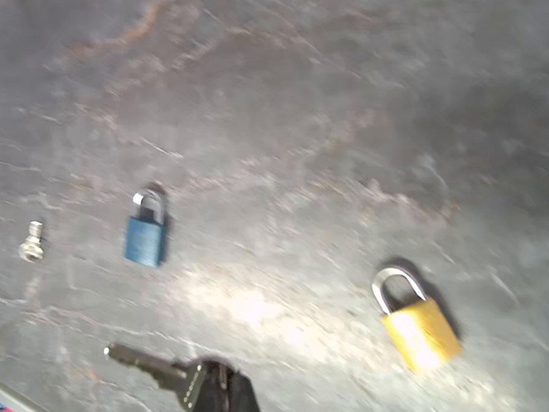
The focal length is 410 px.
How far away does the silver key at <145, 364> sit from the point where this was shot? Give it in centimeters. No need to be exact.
roughly 26 cm

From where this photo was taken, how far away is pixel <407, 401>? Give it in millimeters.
roughly 213 mm

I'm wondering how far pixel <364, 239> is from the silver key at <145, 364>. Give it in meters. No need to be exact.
roughly 0.16 m

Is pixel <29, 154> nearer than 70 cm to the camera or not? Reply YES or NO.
YES

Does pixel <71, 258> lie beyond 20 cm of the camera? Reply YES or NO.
YES

